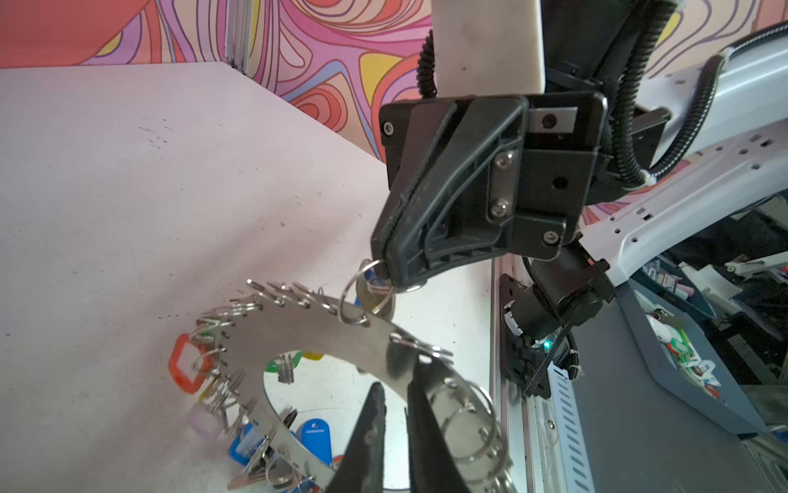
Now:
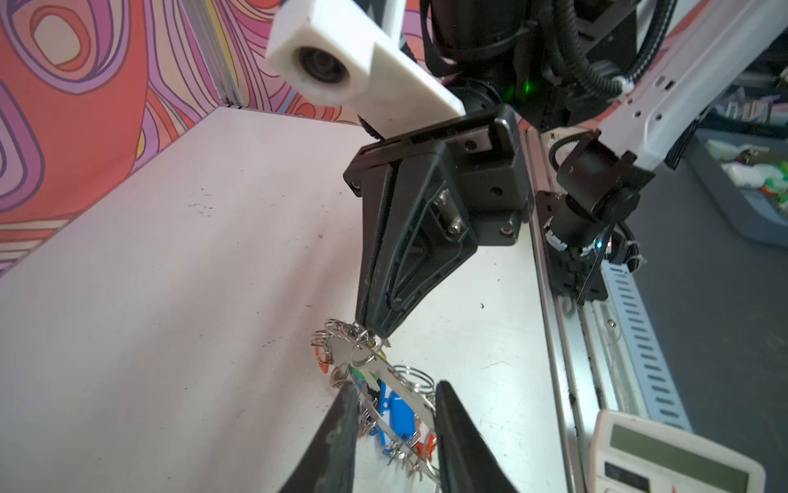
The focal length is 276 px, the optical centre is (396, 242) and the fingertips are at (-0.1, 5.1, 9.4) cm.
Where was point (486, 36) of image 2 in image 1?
[563, 60]
